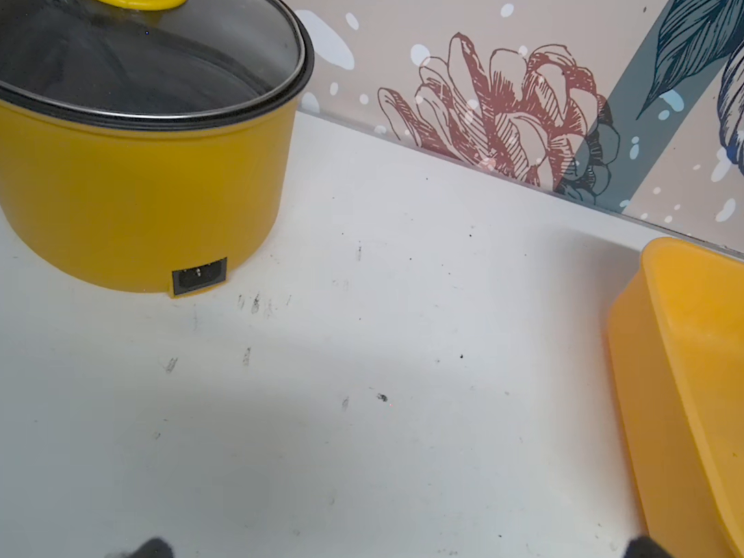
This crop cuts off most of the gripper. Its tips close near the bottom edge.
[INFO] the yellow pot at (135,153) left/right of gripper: left
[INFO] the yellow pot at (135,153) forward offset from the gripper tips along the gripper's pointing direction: 138 mm
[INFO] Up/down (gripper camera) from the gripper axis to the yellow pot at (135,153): up
